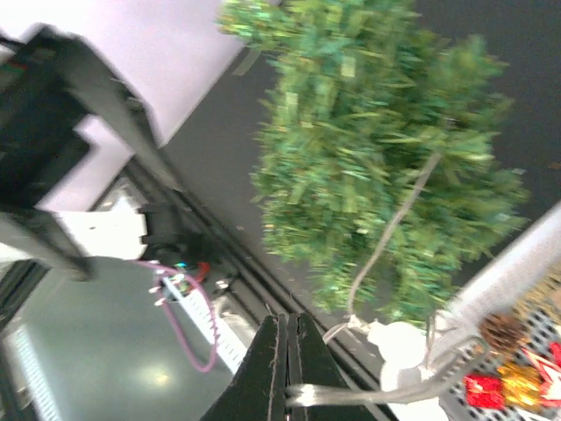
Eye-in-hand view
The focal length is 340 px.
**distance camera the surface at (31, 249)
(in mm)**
I'd say 166 mm.

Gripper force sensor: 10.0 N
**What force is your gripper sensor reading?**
My gripper force sensor reads 10.0 N.

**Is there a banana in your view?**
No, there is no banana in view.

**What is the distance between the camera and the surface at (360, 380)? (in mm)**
It's 467 mm away.

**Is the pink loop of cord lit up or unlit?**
The pink loop of cord looks unlit.

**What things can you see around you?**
I can see bushy green artificial foliage, a pale cord, a pink loop, dark gripper parts, a pine cone, and some shiny red and gold decorations.

